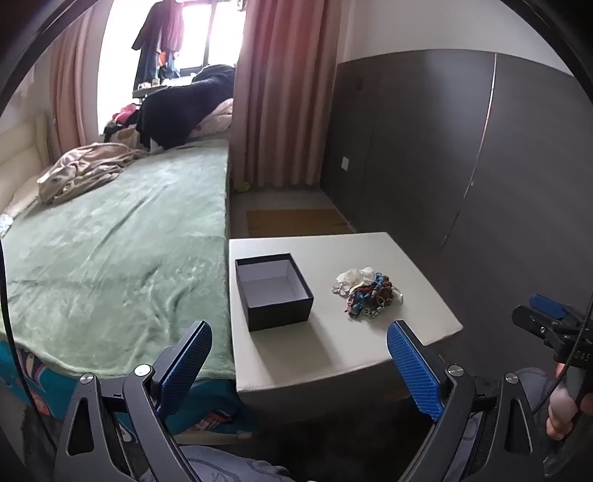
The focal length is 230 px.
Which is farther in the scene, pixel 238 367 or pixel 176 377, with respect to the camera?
pixel 238 367

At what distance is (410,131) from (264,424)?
1.254 metres

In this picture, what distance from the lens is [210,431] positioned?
0.325 meters

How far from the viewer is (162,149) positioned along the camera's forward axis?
1.254 metres

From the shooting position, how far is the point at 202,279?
0.421 metres

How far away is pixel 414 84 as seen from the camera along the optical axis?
0.746 metres

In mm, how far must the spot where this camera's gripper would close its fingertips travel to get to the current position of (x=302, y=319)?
247

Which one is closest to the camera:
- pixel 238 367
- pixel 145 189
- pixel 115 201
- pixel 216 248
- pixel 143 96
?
pixel 238 367

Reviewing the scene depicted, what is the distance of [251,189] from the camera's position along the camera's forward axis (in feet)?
6.109

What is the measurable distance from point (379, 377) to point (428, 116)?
1.005m

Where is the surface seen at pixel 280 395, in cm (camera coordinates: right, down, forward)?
(-2.6, 20.4, 29.7)

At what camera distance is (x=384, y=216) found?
117.5 cm

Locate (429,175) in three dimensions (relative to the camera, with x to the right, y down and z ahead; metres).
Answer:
(0.561, -0.352, 0.816)

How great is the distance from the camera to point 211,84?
49.27 inches

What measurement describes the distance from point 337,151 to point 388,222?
818mm

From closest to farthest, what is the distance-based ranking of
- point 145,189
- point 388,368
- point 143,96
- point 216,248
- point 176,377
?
1. point 176,377
2. point 388,368
3. point 216,248
4. point 145,189
5. point 143,96

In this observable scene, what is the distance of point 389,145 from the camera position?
104.2cm

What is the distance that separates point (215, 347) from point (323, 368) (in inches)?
6.47

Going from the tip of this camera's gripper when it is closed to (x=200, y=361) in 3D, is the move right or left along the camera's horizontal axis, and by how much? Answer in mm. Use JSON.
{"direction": "left", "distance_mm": 45}

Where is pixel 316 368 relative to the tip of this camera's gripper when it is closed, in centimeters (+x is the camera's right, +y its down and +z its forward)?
(2.7, 12.6, 17.3)

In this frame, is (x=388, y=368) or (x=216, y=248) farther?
(x=216, y=248)

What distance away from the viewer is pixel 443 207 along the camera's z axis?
2.528 ft

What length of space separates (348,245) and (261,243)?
21.5 cm

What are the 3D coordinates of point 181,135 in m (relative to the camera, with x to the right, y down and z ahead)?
(-0.864, -0.906, 1.349)

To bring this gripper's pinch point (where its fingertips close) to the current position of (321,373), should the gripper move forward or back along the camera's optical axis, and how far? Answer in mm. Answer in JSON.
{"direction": "forward", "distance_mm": 168}

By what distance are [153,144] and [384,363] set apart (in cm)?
173.6

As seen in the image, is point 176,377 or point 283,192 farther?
point 283,192
